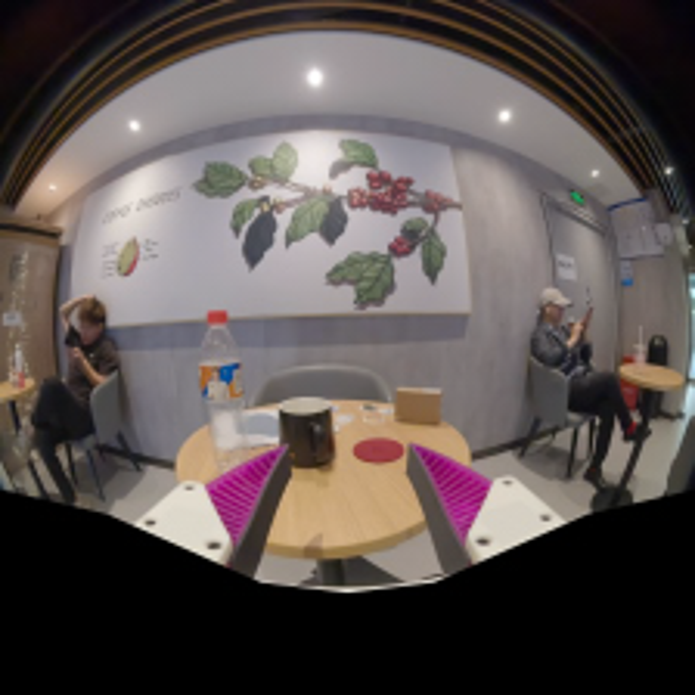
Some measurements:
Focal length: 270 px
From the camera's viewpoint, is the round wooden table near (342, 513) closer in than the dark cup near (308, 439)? Yes.
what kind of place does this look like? it looks like the inside of a cafe.
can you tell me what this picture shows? a two-fingered gripper with pink-purple pads reaches toward a small table with a few items on it, while two people sit on either side in front of a wall with a big plant picture.
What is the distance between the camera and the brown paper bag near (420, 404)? Around 57.7 cm.
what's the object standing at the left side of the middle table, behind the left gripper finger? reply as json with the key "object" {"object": "clear plastic bottle with a red cap"}
